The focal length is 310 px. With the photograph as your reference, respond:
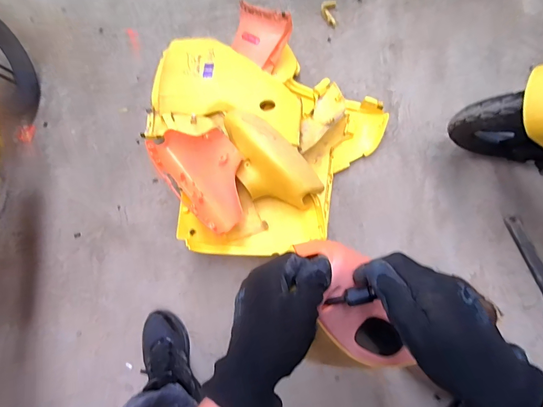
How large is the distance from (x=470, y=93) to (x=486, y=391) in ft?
3.335

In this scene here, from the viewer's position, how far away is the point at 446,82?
101.0cm

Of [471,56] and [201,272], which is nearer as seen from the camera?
[201,272]

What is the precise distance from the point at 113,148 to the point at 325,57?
766mm

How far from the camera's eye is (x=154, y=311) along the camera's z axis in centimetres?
74.3

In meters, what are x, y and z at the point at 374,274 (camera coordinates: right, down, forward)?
(0.088, 0.061, 0.266)

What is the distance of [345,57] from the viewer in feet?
3.520

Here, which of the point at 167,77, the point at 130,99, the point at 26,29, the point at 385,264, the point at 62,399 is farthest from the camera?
the point at 26,29

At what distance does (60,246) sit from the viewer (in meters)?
0.852

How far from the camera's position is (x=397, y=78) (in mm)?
1024

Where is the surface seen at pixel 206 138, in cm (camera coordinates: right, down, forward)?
(-15.2, -15.4, 73.5)

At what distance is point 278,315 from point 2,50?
1.274m

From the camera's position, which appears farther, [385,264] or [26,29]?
[26,29]

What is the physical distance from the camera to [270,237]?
2.438ft

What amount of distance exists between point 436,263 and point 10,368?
1091 millimetres

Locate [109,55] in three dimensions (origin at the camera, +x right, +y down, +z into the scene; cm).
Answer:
(-57.9, -52.7, 111.6)

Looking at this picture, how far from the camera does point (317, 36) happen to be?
3.612 feet

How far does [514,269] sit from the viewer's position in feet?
2.502

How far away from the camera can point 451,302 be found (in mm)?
236

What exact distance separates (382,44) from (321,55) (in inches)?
8.47

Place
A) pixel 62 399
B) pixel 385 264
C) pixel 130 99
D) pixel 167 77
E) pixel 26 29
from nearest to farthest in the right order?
pixel 385 264
pixel 62 399
pixel 167 77
pixel 130 99
pixel 26 29

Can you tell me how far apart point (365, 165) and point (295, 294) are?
0.710 metres

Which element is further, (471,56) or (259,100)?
(471,56)
